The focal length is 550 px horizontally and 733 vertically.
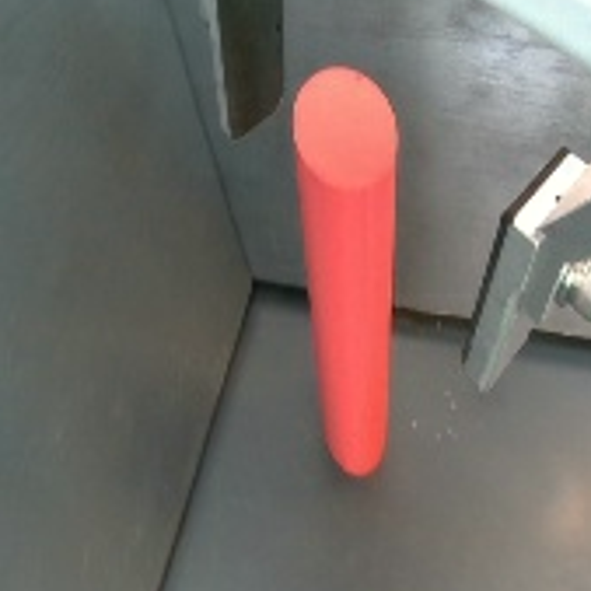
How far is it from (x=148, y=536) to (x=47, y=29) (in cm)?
20.5

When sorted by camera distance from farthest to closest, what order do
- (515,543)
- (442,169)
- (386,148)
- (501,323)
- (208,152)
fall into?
1. (208,152)
2. (442,169)
3. (515,543)
4. (386,148)
5. (501,323)

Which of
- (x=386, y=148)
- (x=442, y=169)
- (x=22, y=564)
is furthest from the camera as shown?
(x=442, y=169)

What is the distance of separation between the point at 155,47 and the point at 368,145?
20.8 centimetres

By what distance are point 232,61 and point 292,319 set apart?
0.21 meters

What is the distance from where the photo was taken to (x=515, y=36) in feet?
1.01

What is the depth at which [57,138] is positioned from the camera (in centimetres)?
28.7

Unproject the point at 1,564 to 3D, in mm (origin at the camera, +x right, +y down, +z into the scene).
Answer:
(-119, 82, 223)

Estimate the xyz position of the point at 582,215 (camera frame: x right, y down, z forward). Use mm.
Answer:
(53, -11, 99)

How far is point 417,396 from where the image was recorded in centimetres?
31.1

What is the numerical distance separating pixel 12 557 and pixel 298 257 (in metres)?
0.20

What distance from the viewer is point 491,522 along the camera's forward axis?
0.886 ft

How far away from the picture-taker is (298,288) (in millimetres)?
361

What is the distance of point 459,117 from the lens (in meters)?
0.32

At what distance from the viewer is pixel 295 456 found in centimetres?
30.1

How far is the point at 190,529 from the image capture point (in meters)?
0.28

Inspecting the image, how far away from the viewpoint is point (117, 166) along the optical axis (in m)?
0.31

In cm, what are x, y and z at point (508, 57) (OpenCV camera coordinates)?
(12.2, -10.1, 30.9)

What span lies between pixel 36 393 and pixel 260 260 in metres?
0.15

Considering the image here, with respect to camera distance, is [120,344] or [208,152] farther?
[208,152]

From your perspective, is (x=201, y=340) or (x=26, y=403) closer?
(x=26, y=403)

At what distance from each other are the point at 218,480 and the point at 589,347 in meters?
0.22

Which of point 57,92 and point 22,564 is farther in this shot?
point 57,92
